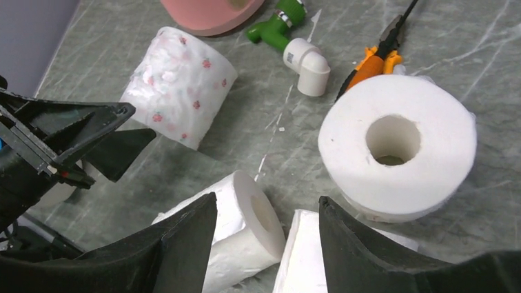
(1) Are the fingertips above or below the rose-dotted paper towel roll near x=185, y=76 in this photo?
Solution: Below.
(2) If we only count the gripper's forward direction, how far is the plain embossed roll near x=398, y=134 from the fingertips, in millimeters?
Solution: Around 90 mm.
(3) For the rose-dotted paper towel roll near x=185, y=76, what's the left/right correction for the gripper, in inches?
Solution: Left: 4 in.
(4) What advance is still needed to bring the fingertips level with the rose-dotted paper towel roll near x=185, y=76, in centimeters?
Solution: Around 20 cm.
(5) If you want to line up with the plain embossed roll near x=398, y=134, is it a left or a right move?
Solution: Right.
